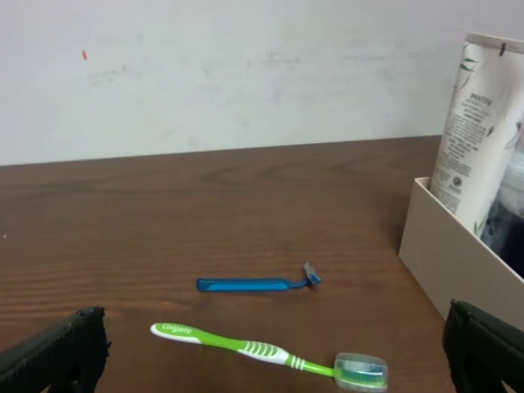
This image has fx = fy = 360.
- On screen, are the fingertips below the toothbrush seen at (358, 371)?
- No.
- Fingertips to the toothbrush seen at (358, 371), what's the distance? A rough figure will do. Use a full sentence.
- The distance from the fingertips to the toothbrush seen at (358, 371) is 7 in.
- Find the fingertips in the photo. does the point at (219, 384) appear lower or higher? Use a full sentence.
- The point at (219, 384) is lower in the photo.
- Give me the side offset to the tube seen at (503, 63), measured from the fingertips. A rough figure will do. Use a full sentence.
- The arm's lateral step to align the jaws with the tube is 6 in to the right.
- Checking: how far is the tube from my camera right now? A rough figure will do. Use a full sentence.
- Along the camera's viewing axis, the tube is 9 in out.
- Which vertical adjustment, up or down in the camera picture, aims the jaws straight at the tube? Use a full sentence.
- For the jaws to point directly at the tube, the camera frame direction is up.
